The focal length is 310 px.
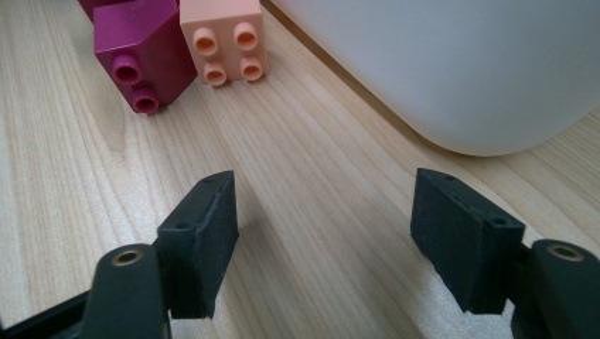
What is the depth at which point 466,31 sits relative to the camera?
0.267 feet

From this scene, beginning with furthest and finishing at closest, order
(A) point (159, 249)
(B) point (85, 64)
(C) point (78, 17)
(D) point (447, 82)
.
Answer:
(C) point (78, 17) → (B) point (85, 64) → (D) point (447, 82) → (A) point (159, 249)

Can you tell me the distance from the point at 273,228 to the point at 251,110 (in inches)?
2.18

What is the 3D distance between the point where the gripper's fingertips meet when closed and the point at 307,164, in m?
0.013

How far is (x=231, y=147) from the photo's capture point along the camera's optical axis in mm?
125

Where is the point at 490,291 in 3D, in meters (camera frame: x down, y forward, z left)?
(0.025, 0.063, -0.040)

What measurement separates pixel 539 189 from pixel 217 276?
120 mm

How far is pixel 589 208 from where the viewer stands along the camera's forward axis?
112 millimetres

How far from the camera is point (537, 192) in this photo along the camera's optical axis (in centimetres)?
11.5

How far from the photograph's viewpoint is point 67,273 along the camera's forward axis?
99mm

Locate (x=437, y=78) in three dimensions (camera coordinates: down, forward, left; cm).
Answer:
(-2.8, 9.5, -4.3)

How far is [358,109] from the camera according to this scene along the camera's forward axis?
13.6 centimetres

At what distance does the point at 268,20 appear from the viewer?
0.554 feet

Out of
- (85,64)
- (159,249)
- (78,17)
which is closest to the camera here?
(159,249)

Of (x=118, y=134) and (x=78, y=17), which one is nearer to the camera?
(x=118, y=134)

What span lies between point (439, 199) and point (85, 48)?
0.180 m

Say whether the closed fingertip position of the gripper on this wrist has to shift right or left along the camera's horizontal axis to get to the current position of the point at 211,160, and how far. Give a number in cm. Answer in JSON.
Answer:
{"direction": "left", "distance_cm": 4.4}

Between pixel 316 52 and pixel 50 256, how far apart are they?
5.42 inches

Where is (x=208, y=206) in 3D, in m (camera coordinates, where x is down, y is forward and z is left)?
(0.008, 0.069, 0.020)

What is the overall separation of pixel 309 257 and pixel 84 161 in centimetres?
9.7

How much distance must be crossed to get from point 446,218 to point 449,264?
0.44 inches

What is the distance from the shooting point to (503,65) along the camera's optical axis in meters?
0.082

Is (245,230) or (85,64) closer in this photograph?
(245,230)

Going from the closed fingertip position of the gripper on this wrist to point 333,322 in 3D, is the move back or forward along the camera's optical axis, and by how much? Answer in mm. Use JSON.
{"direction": "back", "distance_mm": 20}

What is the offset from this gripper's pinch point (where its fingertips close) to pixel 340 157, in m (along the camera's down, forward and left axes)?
(-0.011, 0.010, -0.007)

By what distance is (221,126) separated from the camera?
0.131 m

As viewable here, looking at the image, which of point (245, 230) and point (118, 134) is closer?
point (245, 230)
